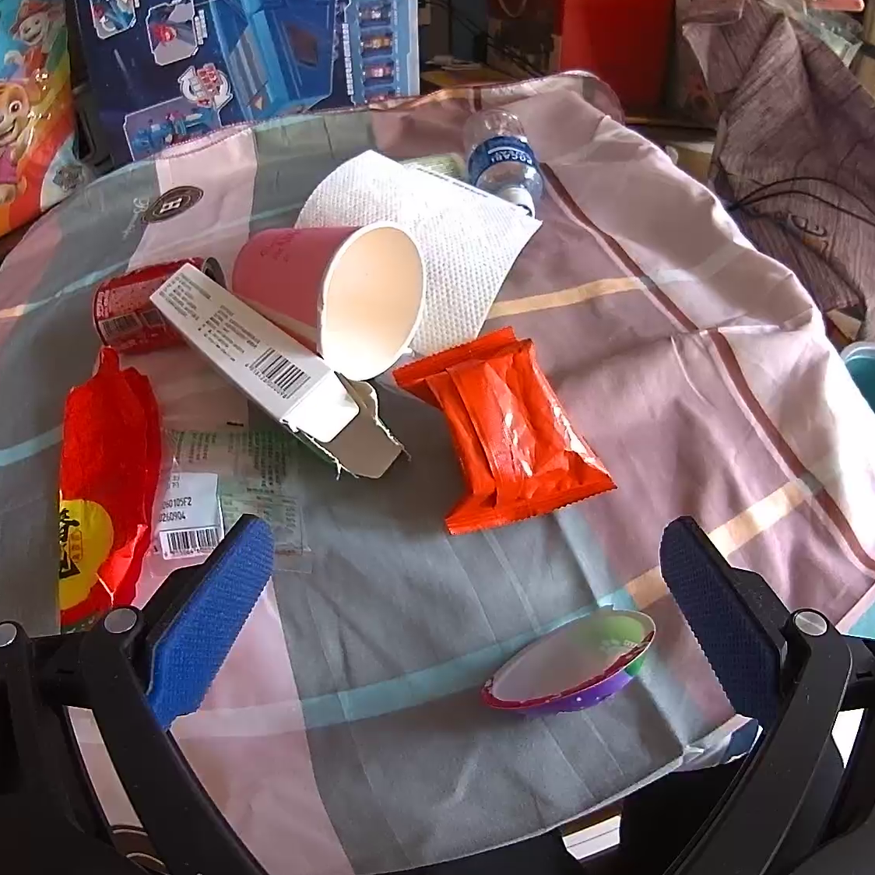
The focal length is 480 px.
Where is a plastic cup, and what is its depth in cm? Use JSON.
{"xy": [360, 303], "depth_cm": 24.3}
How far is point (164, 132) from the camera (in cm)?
44.9
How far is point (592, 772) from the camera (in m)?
0.136
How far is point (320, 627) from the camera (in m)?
0.189
